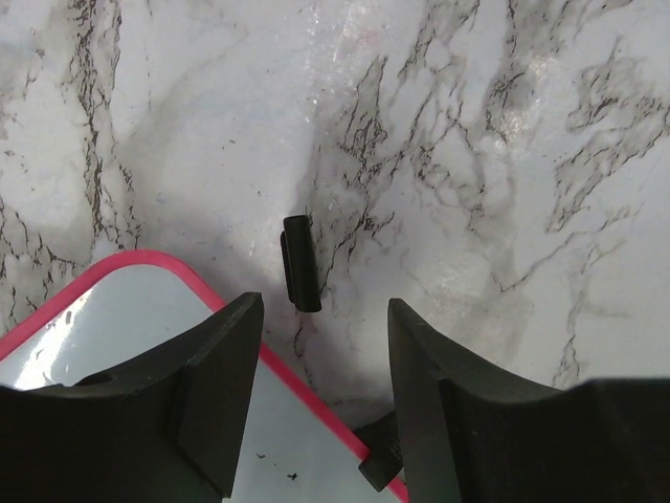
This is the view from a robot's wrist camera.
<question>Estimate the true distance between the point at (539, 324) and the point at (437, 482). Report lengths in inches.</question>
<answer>approx 5.3 inches</answer>
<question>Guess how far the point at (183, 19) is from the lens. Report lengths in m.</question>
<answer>Around 0.161 meters.</answer>
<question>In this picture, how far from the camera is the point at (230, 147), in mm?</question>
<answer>Looks like 173 millimeters.</answer>
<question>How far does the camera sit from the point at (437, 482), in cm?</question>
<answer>7.3 centimeters.</answer>
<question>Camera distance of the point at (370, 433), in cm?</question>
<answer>Close to 18.8 centimeters.</answer>
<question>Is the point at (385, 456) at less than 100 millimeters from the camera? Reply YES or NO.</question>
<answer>NO</answer>
